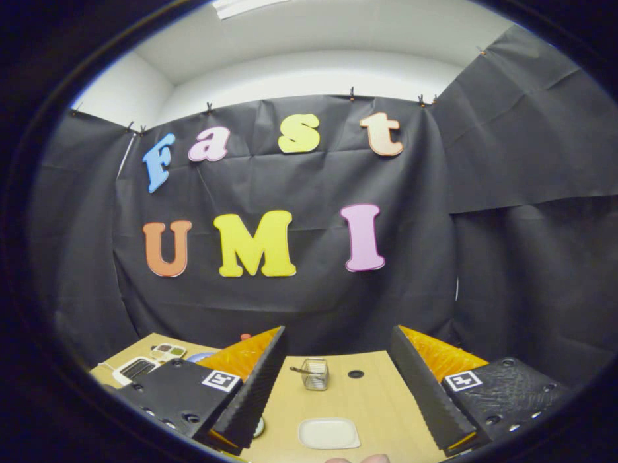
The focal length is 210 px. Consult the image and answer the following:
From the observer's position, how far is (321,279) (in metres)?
0.853

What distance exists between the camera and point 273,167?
904 millimetres

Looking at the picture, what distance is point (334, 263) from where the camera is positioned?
853mm

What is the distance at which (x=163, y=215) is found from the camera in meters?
0.922

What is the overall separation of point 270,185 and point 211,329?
0.838m

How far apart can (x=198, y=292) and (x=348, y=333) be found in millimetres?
732

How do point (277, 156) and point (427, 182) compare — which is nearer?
point (427, 182)

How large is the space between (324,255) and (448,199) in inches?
23.89

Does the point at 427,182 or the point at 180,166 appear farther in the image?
the point at 180,166

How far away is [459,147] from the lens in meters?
0.655

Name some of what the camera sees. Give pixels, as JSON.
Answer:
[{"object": "wooden table", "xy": [371, 397]}, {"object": "small wire basket", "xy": [315, 374]}]

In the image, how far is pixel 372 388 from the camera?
1.500 ft

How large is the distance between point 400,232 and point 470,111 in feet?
2.257

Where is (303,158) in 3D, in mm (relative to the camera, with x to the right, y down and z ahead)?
(-36, -372, 897)

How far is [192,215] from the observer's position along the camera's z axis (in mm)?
921

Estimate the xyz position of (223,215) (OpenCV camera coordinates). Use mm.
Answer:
(-393, -82, 911)

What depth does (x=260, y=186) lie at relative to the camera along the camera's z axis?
90.3 cm
